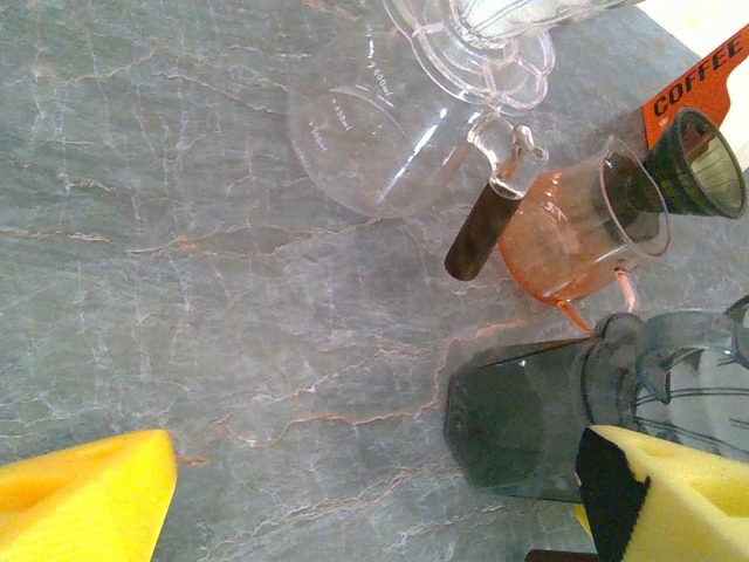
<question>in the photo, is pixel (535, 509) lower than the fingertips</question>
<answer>yes</answer>
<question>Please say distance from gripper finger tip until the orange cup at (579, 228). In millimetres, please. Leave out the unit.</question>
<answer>255</answer>
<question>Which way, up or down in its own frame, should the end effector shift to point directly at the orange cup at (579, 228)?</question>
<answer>down</answer>
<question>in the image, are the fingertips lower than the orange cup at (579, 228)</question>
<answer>yes</answer>
